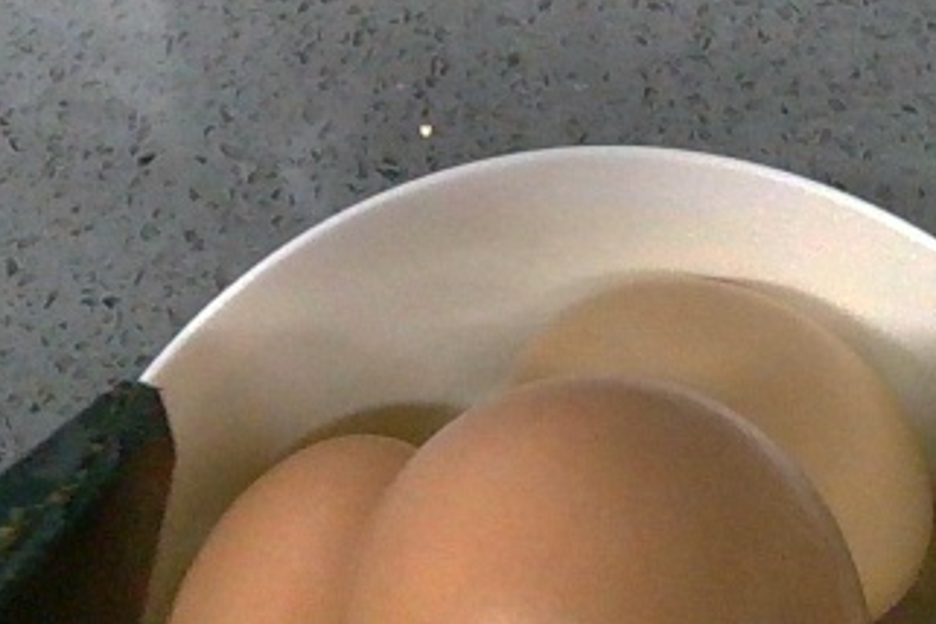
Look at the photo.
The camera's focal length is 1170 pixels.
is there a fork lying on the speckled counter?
no, no fork in view

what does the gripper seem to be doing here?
it seems to be picking up or placing an egg in a bowl.

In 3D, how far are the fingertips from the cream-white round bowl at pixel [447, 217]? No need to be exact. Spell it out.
four centimetres

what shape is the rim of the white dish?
the rim is curved, like part of a circle.

